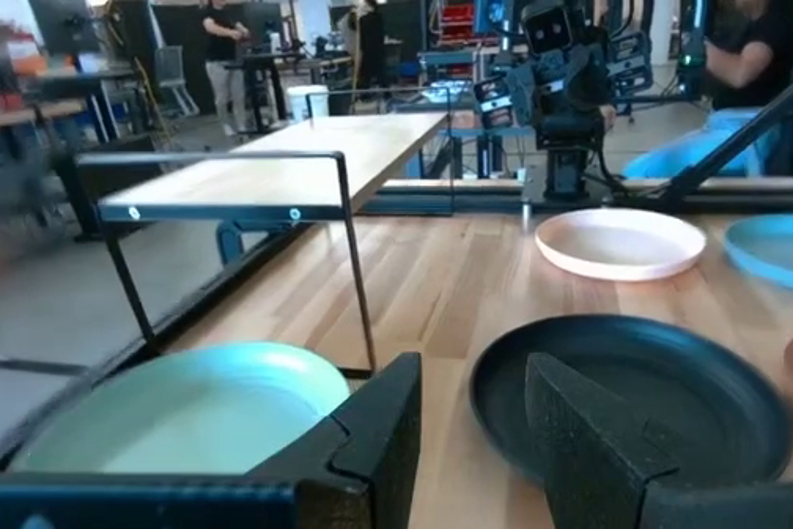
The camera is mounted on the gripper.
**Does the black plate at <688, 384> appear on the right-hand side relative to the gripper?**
yes

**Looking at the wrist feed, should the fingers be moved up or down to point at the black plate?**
Shift down.

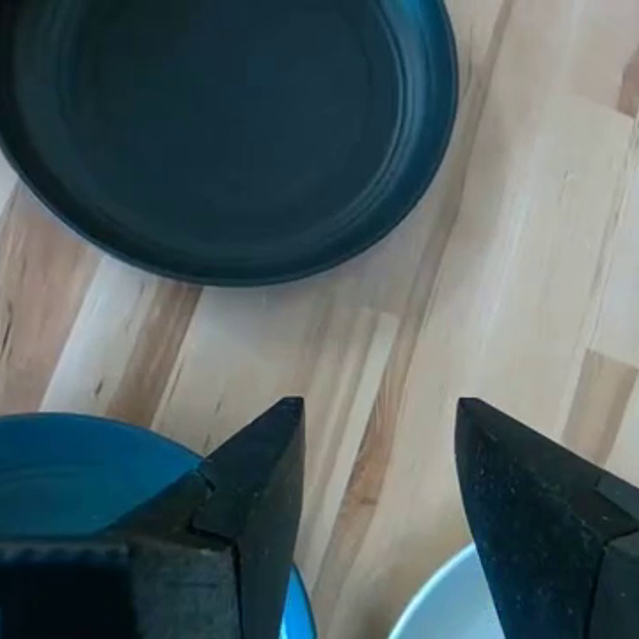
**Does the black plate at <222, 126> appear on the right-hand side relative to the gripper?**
no

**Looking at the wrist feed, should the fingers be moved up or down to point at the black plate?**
Shift up.

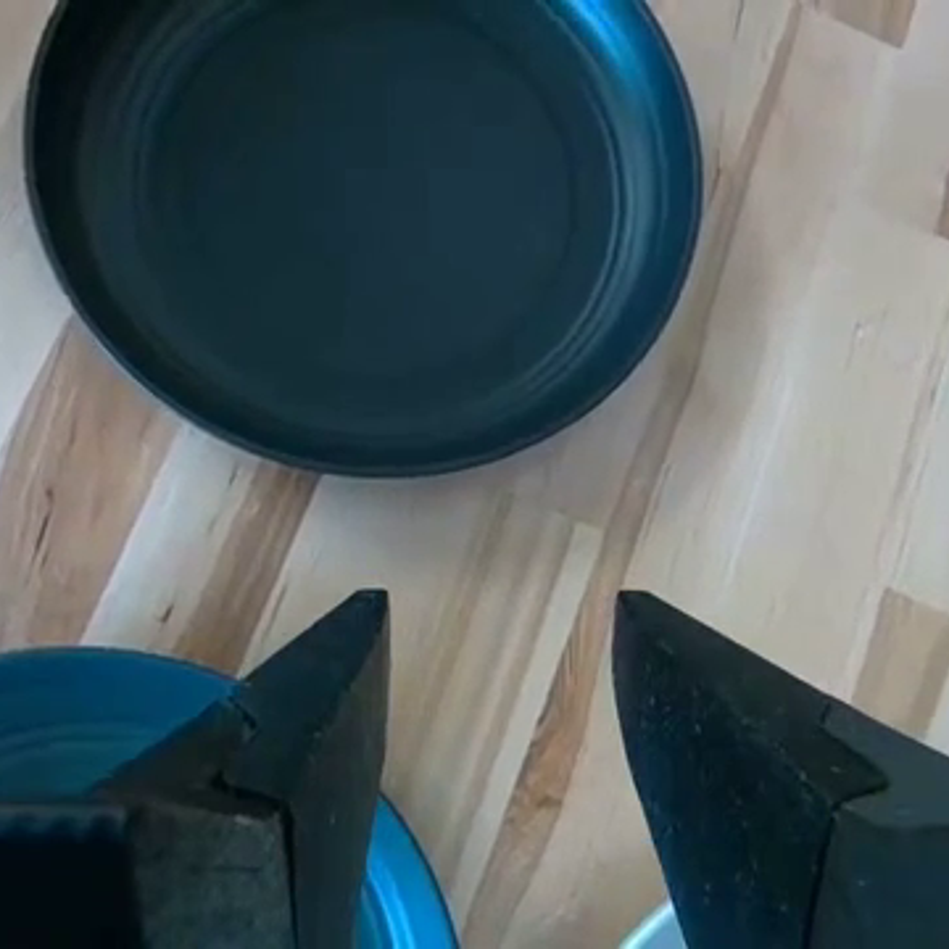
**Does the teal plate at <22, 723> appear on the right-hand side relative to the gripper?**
no

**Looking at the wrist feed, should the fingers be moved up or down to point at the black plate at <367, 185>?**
Shift up.

